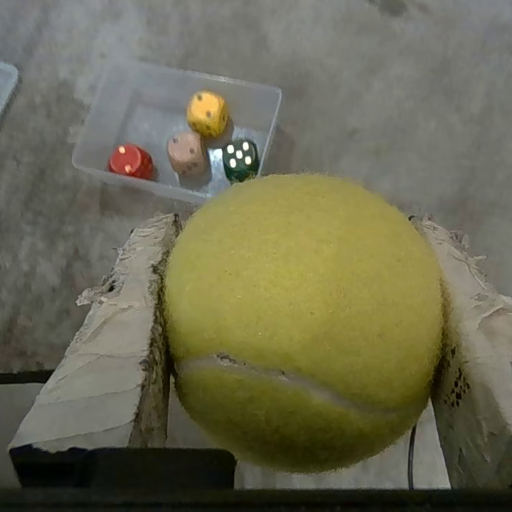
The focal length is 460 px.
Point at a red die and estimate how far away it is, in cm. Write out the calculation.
Location: (131, 161)
Edge pixels: (110, 156), (152, 164)
Span in the image = sqrt((152 - 110)^2 + (164 - 156)^2) = 43 px
True span: about 6.0 cm
Distance = focal length * true span / span in the image = 460 * 6.0 / 43 = 64.2 cm
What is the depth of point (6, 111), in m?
0.758
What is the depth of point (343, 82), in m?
0.712
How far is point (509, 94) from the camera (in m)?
0.682
